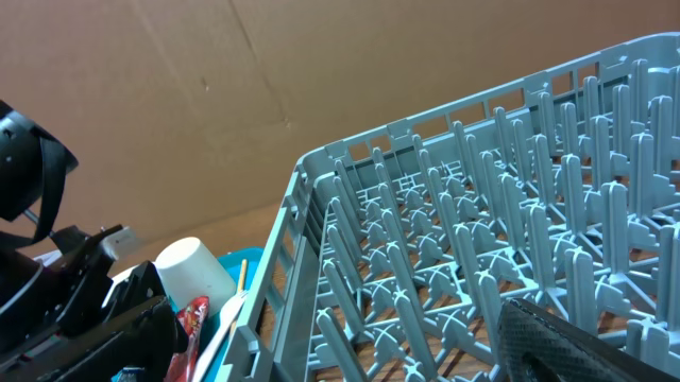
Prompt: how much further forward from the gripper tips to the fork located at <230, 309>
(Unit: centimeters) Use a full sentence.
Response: Along the gripper's pointing direction, the fork located at <230, 309> lies ahead of the fingertips by 23.0cm.

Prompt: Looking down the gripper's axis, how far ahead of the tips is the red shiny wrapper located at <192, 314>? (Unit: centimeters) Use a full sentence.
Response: Measured along the approach axis, the fingertips are short of the red shiny wrapper located at <192, 314> by 21.5cm.

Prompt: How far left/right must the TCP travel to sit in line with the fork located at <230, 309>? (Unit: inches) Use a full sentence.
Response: Taken left-right from the claw, the fork located at <230, 309> is located 4.9in to the left.

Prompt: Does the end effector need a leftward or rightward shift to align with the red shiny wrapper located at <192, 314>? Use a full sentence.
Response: With respect to the fingers, the red shiny wrapper located at <192, 314> is located on the left.

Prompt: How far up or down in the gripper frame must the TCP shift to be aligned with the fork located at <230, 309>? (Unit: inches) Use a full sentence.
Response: In the tool frame, the vertical correction needed to align with the fork located at <230, 309> is 8.6in down.

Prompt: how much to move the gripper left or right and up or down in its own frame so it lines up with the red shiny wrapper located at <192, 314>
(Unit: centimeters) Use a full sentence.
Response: The alignment correction needed for the red shiny wrapper located at <192, 314> in the gripper's frame is 16.1cm to the left and 21.3cm down.

